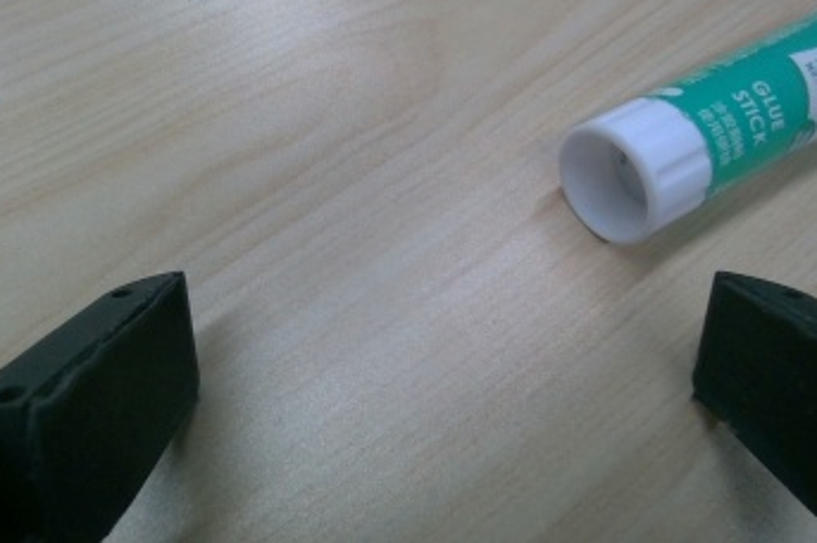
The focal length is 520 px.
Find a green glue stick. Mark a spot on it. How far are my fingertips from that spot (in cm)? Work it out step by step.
Where the fingertips would meet: pixel (437, 291), depth ≈ 11.4 cm
Green glue stick: pixel (665, 151), depth ≈ 9.3 cm
Forward = object depth − fingertip depth = 9.3 − 11.4 = -2.1 cm
Right of the fingertips ≈ 4.0 cm
Down from the fingertips ≈ -2.7 cm
Total distance = √(forward² + right² + down²) = √((-2.1)² + 4.0² + (-2.7)²) = 5.3 cm
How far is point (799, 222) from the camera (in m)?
0.116
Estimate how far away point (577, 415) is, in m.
0.098
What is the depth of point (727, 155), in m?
0.096
